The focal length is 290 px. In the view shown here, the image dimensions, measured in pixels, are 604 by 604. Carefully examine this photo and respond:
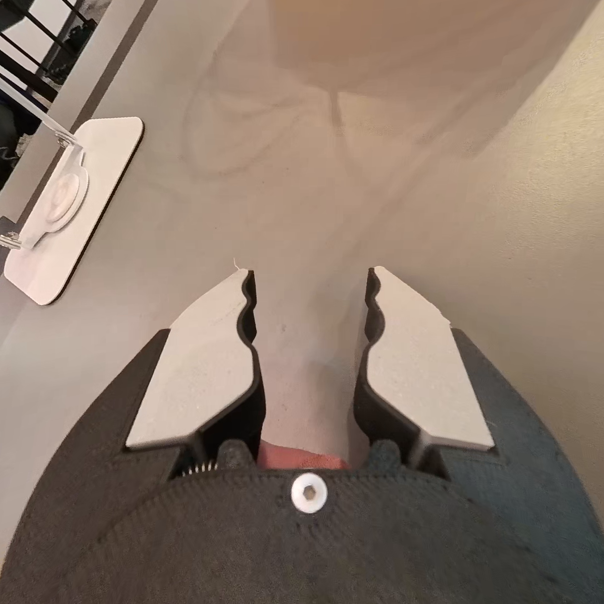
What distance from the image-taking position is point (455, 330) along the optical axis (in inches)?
3.45

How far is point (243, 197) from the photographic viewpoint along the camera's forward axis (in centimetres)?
21.4

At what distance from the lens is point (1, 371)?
0.31 metres

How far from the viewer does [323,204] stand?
17.9 centimetres

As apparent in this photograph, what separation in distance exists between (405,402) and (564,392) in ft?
0.27

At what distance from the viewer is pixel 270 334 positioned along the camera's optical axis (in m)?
0.17

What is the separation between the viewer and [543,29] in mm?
142

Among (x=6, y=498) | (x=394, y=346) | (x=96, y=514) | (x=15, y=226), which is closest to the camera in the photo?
(x=96, y=514)

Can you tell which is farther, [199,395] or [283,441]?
[283,441]

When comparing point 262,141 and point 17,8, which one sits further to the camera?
point 17,8

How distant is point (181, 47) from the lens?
328mm

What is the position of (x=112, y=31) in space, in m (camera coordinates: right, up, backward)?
(-0.298, 0.427, -0.451)

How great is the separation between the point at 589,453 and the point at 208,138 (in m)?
0.31

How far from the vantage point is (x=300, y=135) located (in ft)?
0.67

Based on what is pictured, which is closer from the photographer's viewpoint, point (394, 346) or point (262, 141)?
point (394, 346)

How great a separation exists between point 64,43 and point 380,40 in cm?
226.3

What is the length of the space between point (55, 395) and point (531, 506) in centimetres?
32.5

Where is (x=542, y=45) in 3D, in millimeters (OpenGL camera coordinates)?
(125, 133, -141)

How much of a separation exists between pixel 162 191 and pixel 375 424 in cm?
27.8

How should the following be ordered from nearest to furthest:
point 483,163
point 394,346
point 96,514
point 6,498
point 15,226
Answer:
point 96,514, point 394,346, point 483,163, point 6,498, point 15,226

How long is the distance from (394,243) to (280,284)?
0.07 meters

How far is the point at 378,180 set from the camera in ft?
0.54

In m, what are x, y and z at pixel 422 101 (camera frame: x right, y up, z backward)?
(0.072, 0.119, -0.165)
